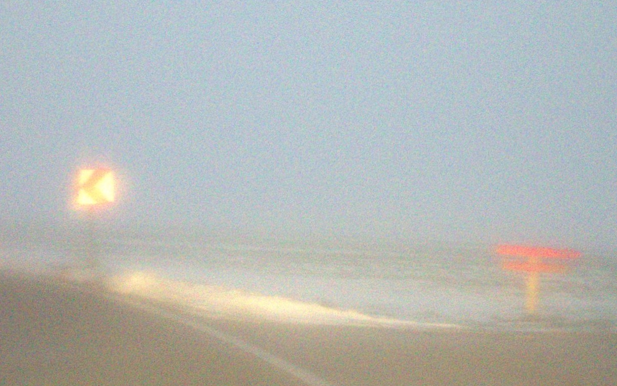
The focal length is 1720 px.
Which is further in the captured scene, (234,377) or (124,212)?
(124,212)

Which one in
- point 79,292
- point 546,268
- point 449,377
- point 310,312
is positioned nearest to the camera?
point 449,377

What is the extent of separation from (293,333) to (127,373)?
14.5 feet

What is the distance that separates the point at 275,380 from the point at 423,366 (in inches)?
60.6

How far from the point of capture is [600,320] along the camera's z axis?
2331 centimetres

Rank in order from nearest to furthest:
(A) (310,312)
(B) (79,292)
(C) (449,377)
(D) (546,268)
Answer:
(C) (449,377)
(A) (310,312)
(D) (546,268)
(B) (79,292)

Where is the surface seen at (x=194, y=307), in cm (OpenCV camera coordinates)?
(-131, 130, 1976)

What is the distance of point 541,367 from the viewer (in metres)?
14.3

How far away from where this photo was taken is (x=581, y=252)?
73.1ft

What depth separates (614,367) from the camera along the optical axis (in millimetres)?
14083

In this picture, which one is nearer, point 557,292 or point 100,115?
point 557,292

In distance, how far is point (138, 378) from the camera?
45.1 feet

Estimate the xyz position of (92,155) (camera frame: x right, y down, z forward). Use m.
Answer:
(-3.13, -0.53, 25.01)

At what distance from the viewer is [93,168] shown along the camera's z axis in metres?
25.1

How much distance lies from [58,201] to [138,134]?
4.96 feet

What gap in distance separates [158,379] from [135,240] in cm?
1144

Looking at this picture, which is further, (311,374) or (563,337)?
(563,337)

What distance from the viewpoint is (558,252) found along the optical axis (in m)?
22.2

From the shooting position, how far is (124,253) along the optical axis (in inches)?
984

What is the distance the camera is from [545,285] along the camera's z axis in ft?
72.7

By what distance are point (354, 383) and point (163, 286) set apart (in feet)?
26.0

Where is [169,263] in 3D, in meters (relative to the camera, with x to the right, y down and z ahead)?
(-2.02, 1.01, 25.07)

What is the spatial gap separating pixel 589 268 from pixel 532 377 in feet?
29.9
